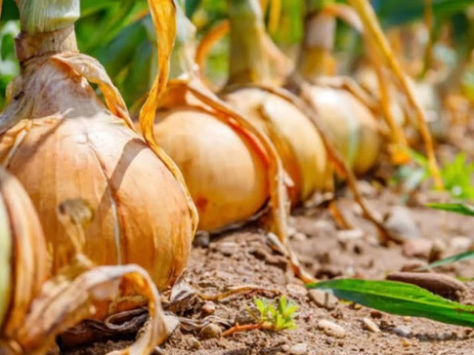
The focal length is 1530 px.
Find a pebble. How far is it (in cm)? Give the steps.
Position in the image: (432, 283)
Opposite edges: (387, 275), (466, 288)
Apparent size = √((466 − 387)² + (288 − 275)²) = 80 px
Actual size ≈ 3.5 cm
Distance = focal length × actual size / apparent size = 1530 × 3.5 / 80 = 66.9 cm
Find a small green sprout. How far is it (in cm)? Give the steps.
Position in the image: (275, 314)
Opposite edges: (248, 309), (297, 325)
Apparent size = √((297 − 248)² + (325 − 309)²) = 52 px
Actual size ≈ 2.0 cm
Distance = focal length × actual size / apparent size = 1530 × 2.0 / 52 = 58.8 cm
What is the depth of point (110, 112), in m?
0.587
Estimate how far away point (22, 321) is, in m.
0.469
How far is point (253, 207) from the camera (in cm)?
73.1
